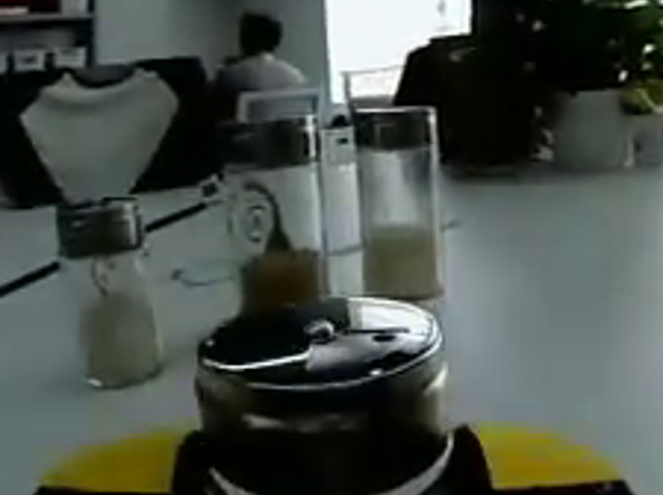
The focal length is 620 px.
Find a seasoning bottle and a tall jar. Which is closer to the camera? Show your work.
Seasoning bottle: at (272, 160), depth ≈ 31.9 cm
Tall jar: at (396, 139), depth ≈ 38.0 cm
Depths: 31.9 < 38.0
Answer: seasoning bottle
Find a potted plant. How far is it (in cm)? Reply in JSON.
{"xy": [599, 36], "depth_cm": 91.9}
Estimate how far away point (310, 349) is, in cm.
9.6
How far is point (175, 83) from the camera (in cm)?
118.4
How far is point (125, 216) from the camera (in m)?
0.283
